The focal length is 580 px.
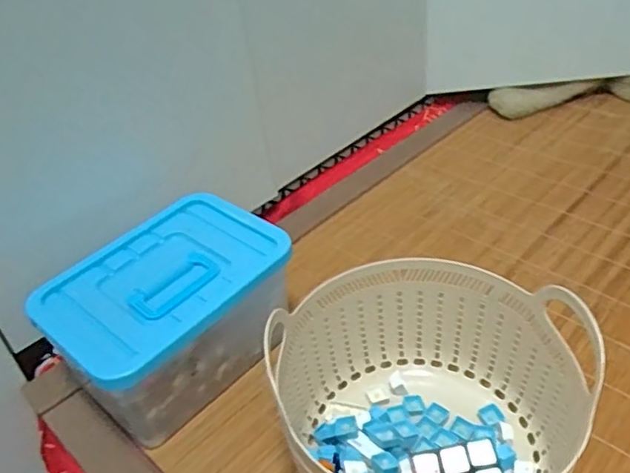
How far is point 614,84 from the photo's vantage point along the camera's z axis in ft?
3.300

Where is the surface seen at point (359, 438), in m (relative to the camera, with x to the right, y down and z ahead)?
(0.038, 0.173, 0.496)

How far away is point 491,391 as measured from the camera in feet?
1.788

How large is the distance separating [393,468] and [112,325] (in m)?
0.270

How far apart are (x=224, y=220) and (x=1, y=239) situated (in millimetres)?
217

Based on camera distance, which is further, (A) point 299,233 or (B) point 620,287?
(A) point 299,233

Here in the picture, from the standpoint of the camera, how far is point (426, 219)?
0.776 metres

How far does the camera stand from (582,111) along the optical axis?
983mm

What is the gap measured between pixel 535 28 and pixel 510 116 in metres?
0.150

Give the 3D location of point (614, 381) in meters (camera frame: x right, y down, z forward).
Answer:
(0.276, 0.134, 0.533)

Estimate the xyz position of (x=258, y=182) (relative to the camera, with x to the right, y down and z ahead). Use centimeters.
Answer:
(-7.7, -7.3, 78.2)

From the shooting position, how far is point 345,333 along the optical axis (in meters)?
0.552

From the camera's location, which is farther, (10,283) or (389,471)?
(10,283)

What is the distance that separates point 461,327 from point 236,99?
0.375 metres

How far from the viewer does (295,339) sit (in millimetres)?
489

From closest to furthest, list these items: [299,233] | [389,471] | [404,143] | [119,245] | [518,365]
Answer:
[389,471] → [518,365] → [119,245] → [299,233] → [404,143]

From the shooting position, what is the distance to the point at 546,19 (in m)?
0.972

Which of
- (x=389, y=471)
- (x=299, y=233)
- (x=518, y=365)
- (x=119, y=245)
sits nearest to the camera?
(x=389, y=471)

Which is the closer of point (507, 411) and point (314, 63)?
point (507, 411)

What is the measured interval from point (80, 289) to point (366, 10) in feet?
1.823

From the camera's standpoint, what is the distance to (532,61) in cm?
101.2

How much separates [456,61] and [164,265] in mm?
674

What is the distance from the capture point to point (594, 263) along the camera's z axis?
26.88 inches
